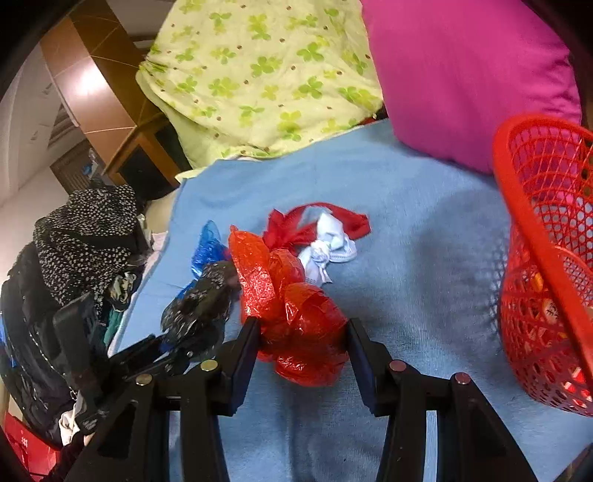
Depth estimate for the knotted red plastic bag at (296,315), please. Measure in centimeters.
11 cm
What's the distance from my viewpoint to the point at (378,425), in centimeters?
14 cm
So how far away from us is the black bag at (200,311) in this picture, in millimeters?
201 mm
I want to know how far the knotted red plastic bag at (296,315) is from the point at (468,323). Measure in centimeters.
15 cm
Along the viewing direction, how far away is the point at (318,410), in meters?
0.16 m
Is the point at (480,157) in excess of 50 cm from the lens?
no
